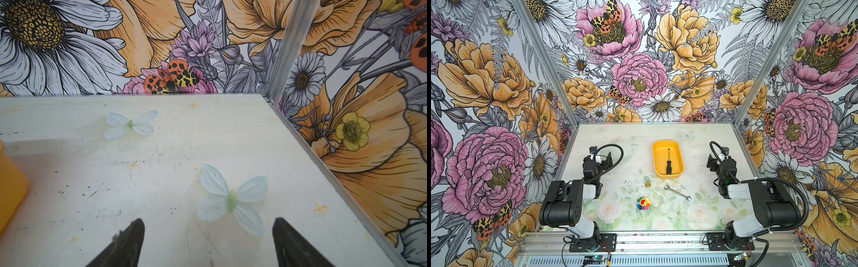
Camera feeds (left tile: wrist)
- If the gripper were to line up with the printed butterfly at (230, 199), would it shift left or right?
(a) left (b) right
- (b) right
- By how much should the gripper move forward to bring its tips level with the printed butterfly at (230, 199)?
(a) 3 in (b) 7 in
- (a) 3 in
